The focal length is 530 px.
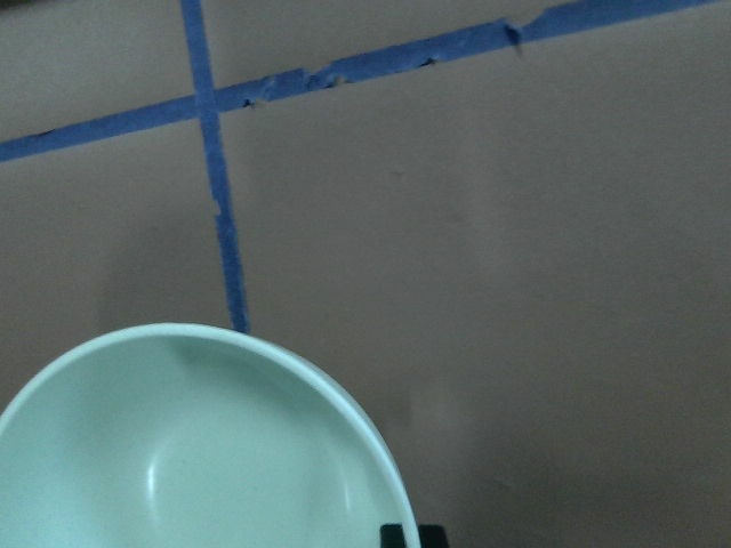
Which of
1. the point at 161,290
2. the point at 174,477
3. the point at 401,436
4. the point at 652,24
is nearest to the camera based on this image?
the point at 652,24

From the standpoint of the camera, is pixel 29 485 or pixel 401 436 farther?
pixel 401 436

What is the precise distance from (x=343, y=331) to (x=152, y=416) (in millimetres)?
81

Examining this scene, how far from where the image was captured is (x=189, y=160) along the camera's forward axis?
24.3 centimetres

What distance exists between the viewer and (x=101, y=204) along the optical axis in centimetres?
26.3

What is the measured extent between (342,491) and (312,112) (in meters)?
0.149

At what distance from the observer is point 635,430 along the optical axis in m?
0.193

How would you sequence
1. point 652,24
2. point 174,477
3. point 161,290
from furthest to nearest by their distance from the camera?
1. point 161,290
2. point 174,477
3. point 652,24

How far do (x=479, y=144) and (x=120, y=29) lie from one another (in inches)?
6.95

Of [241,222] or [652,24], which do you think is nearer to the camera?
[652,24]

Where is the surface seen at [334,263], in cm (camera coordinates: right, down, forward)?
(-1.4, -0.4, 22.5)

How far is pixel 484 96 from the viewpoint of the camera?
0.645 feet

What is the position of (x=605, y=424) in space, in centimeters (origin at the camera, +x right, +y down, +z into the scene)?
(9.0, 5.7, 19.6)

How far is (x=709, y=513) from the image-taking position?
18.8 centimetres

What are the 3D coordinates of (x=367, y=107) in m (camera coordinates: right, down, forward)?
(0.001, -0.066, 0.212)

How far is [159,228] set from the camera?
0.253 metres

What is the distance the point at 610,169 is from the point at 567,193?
0.016 metres

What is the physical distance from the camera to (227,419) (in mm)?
192

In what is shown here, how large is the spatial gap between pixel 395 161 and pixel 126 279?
15.0 cm

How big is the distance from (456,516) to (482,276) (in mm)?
102

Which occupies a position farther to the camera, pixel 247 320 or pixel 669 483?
pixel 247 320

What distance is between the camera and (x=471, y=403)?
21.2 centimetres

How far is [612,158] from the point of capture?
18.5 cm
